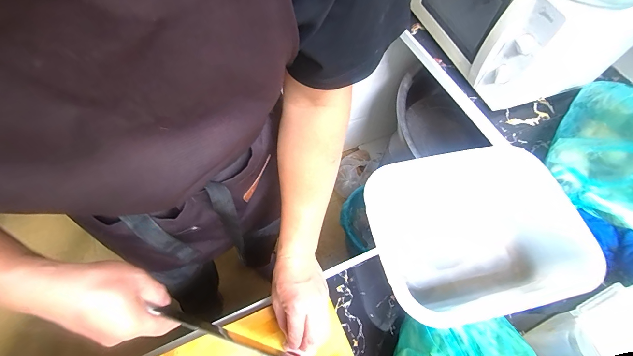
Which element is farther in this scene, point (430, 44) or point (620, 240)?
point (430, 44)

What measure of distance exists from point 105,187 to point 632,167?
659 mm

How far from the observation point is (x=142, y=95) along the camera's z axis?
191mm

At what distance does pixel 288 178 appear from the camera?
1.259 feet

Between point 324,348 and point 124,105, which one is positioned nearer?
point 124,105

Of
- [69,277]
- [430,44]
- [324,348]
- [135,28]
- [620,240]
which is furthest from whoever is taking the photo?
[430,44]

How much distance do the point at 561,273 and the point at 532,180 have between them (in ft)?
0.464

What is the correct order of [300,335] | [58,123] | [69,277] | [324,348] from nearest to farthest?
1. [58,123]
2. [69,277]
3. [300,335]
4. [324,348]

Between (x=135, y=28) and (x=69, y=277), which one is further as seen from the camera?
(x=69, y=277)

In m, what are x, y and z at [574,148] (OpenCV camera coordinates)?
(0.435, -0.049, 0.502)

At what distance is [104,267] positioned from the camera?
29.4cm

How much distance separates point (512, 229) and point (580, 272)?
119mm

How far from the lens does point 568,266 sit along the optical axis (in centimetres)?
43.0

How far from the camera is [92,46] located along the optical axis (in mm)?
156

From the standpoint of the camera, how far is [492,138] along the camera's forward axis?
641 millimetres

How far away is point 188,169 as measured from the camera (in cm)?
24.9

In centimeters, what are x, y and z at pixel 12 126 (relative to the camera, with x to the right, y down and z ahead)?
(-17.5, -2.9, 17.2)

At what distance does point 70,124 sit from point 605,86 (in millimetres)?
754

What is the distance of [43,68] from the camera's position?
6.23 inches

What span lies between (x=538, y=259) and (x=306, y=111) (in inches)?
17.22

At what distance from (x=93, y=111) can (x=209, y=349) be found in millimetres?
368

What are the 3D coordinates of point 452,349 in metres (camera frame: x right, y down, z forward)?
(0.161, 0.202, 0.352)

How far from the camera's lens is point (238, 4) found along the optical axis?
0.544 ft
